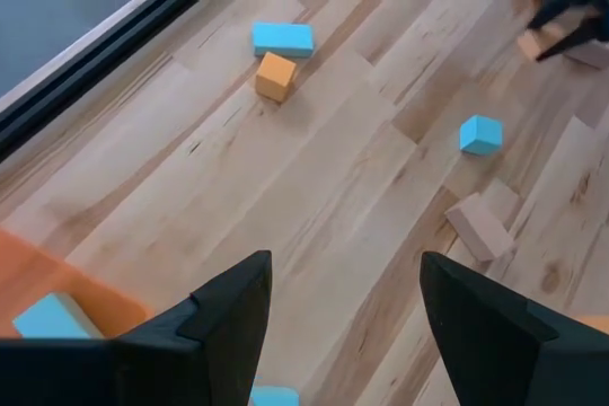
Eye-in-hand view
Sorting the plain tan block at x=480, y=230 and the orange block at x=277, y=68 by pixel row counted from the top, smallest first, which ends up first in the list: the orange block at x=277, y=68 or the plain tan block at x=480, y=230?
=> The orange block
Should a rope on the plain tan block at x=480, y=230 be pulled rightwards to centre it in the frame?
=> No
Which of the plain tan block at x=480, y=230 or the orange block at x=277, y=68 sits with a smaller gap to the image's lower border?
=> The plain tan block
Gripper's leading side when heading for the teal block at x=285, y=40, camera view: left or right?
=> Left
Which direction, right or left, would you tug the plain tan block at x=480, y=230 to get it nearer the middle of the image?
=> Left
